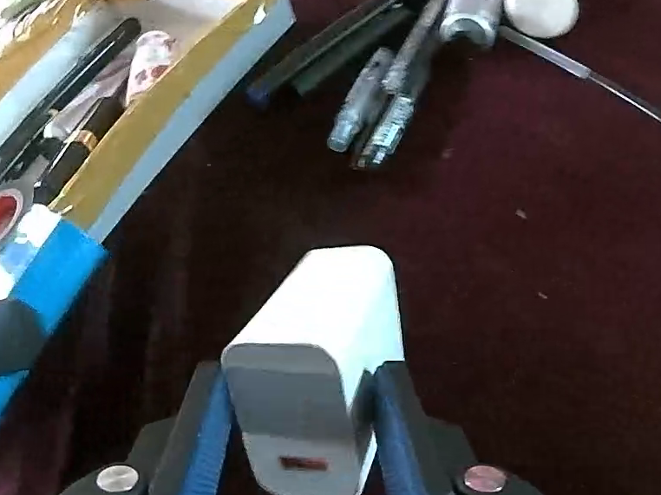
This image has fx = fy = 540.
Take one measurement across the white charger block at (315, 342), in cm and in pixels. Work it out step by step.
Physical size ≈ 6.8 cm
Edges: (272, 492), (344, 247)
Size in the image = sqrt((344 - 272)^2 + (492 - 247)^2) = 255 px
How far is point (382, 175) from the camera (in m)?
0.212
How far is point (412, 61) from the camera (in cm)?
23.6
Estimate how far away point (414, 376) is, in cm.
16.0
